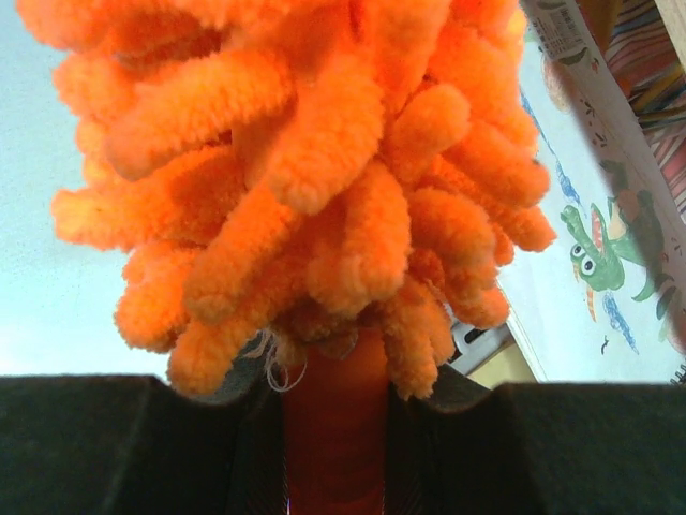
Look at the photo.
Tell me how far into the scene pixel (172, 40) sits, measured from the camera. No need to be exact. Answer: Approx. 6 centimeters.
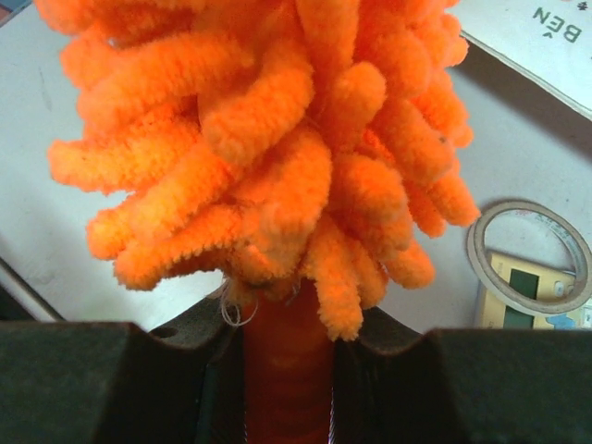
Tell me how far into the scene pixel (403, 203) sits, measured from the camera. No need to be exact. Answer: Approx. 7 centimeters.
